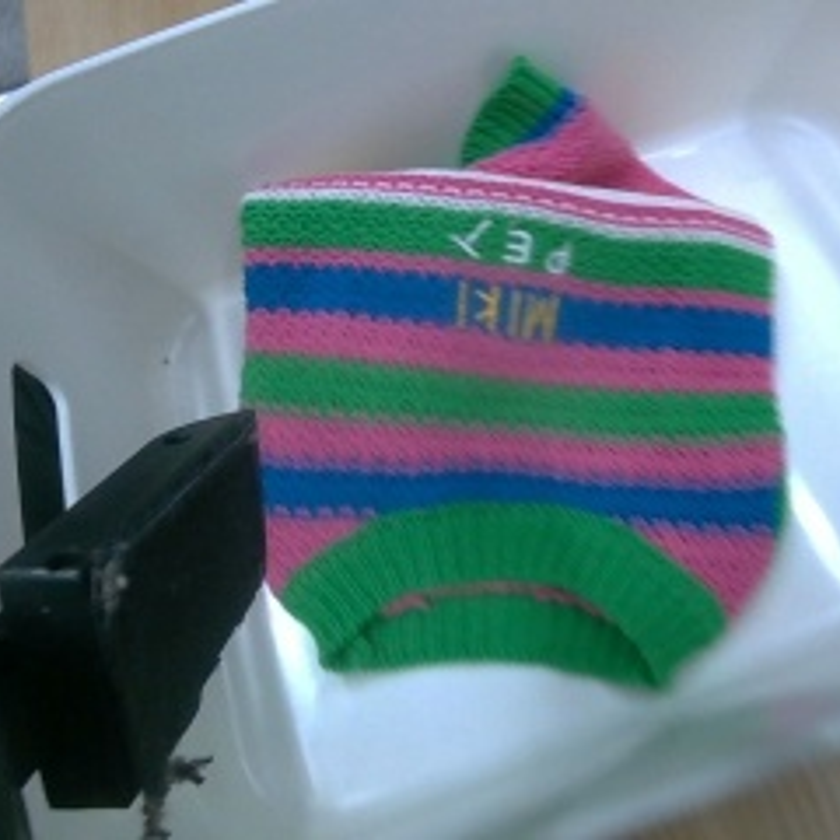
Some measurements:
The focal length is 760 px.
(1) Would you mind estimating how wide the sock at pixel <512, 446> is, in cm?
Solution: 15.9
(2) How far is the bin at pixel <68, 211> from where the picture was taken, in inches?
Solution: 8.4
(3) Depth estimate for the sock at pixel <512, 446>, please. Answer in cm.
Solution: 22.6
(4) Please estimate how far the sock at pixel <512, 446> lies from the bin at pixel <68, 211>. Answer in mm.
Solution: 143
